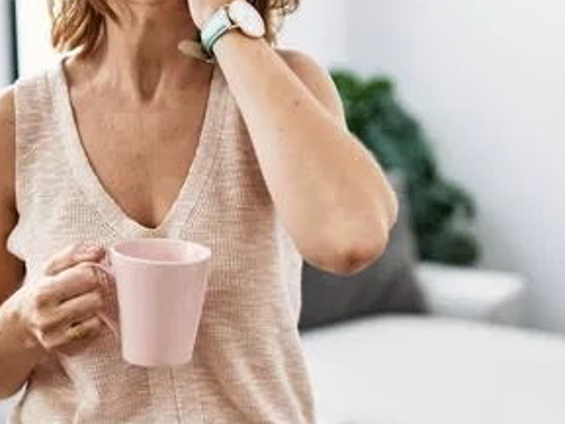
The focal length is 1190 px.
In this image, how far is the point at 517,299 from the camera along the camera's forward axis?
3.45 meters

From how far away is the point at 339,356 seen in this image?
2.98 meters

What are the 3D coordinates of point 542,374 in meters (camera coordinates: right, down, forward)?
(0.61, 0.38, 2.86)

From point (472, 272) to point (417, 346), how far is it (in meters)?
0.61

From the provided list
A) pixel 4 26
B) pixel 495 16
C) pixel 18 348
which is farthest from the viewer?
pixel 495 16

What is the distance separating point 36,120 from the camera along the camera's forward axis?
40.4 inches

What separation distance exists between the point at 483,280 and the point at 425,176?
1.75ft

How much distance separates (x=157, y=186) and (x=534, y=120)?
3.00m

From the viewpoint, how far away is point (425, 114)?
13.4 feet

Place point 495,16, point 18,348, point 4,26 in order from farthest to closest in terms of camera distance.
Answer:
point 495,16 > point 4,26 > point 18,348

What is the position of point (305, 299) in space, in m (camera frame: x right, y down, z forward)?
(0.06, 0.24, 3.25)

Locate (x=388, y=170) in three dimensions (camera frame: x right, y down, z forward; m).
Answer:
(0.33, -0.13, 3.81)

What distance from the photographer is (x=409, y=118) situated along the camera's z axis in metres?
3.96

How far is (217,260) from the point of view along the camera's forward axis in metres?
0.98

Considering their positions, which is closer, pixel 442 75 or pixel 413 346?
pixel 413 346

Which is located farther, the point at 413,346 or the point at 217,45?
the point at 413,346

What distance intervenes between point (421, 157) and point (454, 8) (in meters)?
0.51

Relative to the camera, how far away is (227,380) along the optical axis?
0.97 meters

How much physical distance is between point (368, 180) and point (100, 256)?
0.74ft

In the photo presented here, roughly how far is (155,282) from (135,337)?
5 centimetres

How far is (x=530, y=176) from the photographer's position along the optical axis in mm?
3898

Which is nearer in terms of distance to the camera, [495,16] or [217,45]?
[217,45]

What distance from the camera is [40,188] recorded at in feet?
3.30
